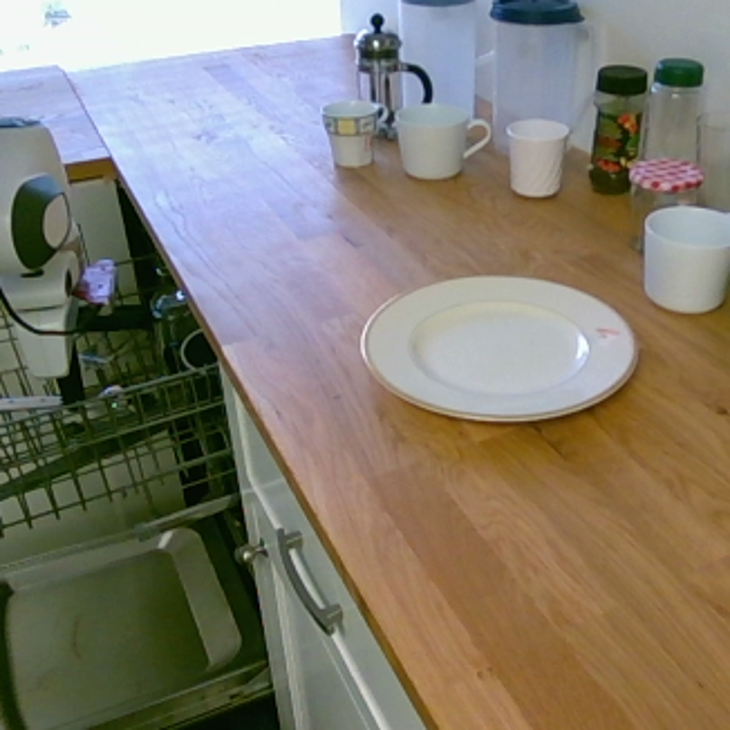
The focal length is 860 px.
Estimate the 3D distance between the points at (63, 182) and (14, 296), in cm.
13.2
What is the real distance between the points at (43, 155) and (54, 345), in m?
0.196
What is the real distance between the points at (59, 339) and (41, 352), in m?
0.024
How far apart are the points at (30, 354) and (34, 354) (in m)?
0.004
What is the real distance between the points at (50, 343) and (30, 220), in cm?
15.2
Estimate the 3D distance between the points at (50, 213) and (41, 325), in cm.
12.8
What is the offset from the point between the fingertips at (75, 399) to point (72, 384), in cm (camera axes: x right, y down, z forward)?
0.9, -2.0, -2.8
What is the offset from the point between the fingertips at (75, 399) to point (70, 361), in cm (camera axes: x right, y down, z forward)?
1.7, -4.7, -5.0
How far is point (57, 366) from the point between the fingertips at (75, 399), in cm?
14.9
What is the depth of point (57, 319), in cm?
91.0
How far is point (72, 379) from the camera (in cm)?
103.1
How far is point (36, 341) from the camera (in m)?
0.909
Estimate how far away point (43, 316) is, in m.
0.907
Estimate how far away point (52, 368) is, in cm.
92.6
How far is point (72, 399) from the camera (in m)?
1.052
